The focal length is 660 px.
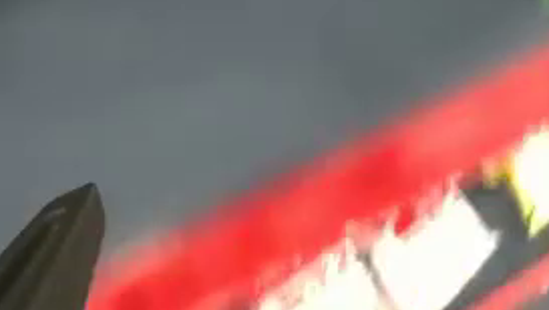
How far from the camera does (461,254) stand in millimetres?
671

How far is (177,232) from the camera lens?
0.239 metres

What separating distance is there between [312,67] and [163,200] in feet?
0.288

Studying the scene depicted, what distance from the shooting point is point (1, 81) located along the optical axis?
280 mm

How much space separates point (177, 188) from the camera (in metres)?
0.248

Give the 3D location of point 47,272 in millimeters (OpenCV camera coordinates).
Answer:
(-35, 18, 101)

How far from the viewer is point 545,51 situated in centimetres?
29.0

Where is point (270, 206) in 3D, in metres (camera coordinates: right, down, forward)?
(-0.001, 0.020, 0.252)

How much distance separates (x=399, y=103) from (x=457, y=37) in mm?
48

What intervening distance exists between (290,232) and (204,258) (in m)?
0.037

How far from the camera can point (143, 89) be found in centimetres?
27.7

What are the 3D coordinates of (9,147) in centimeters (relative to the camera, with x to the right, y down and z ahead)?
(-10.1, -0.2, 25.9)

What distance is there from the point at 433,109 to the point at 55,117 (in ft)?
0.499

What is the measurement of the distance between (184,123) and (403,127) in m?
0.088

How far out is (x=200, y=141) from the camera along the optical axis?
26.1 centimetres

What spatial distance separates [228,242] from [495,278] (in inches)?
19.55

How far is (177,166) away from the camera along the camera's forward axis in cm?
25.4

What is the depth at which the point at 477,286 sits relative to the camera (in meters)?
0.661
